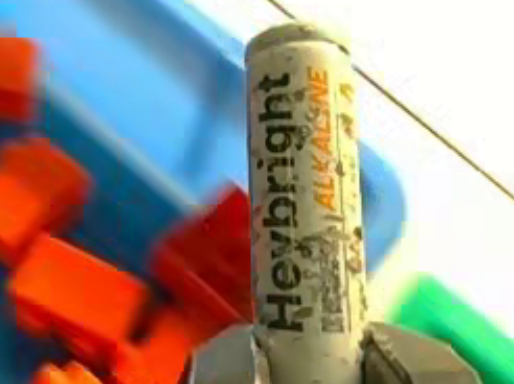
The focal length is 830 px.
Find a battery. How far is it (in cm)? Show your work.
Position in the image: (308, 261)
Edges: (250, 221), (361, 216)
Size in pixels = √((361 - 250)² + (221 - 216)²) = 111 px
Actual size ≈ 1.4 cm
Depth = focal length × actual size / size in pixels = 830 × 1.4 / 111 = 10.5 cm
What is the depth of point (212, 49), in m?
0.207
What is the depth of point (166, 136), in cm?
24.9
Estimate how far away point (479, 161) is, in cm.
28.2
